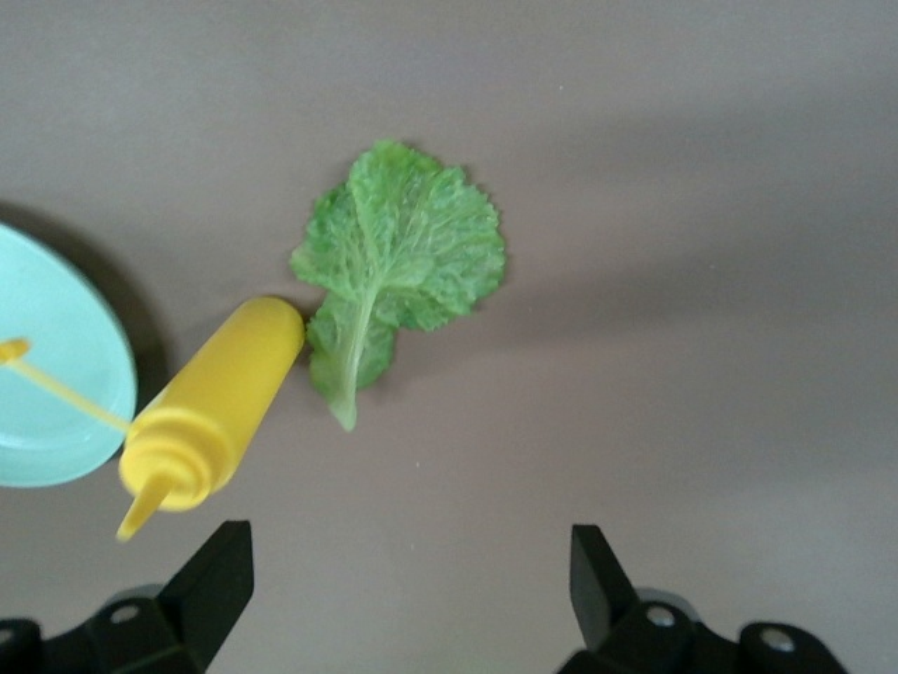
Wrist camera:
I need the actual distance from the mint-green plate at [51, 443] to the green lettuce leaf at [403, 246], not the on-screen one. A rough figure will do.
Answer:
~30 centimeters.
